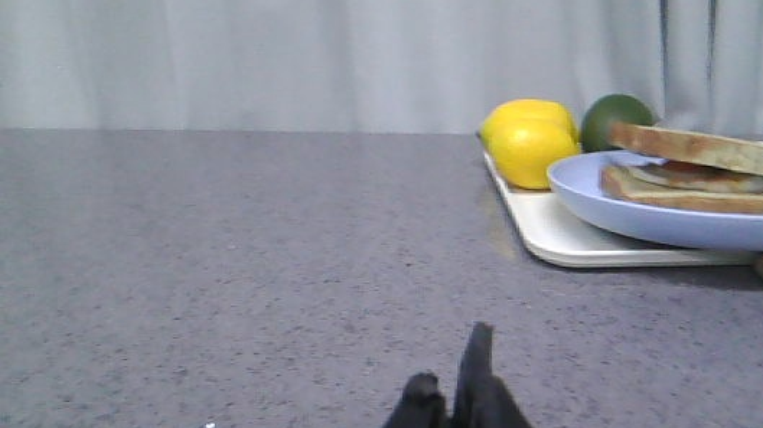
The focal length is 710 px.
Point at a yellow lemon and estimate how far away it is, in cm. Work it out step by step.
Position in the image: (524, 146)
Endpoints: (504, 179), (552, 123)
Apparent span = sqrt((552 - 504)^2 + (179 - 123)^2) = 74 px
True span ≈ 6.1 cm
Distance from the camera = focal length * true span / apparent span = 710 * 6.1 / 74 = 58.5 cm
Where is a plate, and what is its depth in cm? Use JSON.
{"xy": [710, 235], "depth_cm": 43.0}
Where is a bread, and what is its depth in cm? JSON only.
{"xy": [703, 149], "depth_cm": 48.2}
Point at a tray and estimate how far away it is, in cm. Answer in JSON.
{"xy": [556, 235], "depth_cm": 51.4}
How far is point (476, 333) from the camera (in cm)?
15.9
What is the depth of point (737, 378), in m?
0.354
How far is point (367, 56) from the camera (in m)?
0.743
